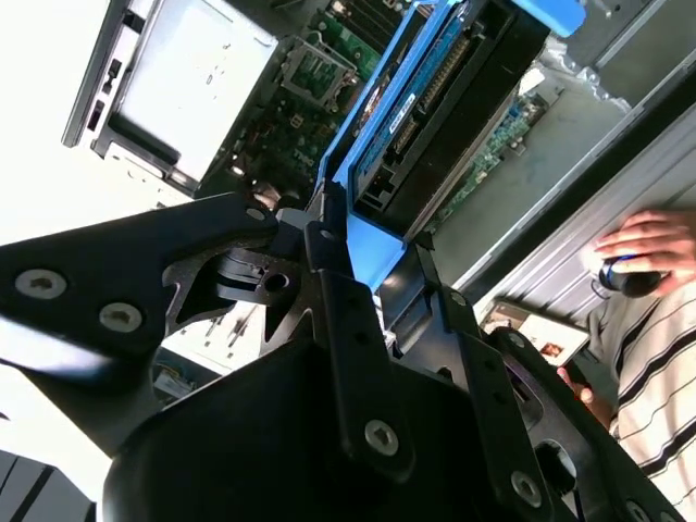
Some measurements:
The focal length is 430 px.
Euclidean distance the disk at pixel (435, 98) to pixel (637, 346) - 78.5 cm
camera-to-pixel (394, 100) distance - 14.1 cm
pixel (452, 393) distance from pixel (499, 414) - 1.0 cm
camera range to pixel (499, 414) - 8.2 cm
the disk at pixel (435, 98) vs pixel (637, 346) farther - pixel (637, 346)
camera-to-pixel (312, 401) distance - 7.3 cm
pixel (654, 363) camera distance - 69.8 cm
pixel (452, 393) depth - 8.9 cm
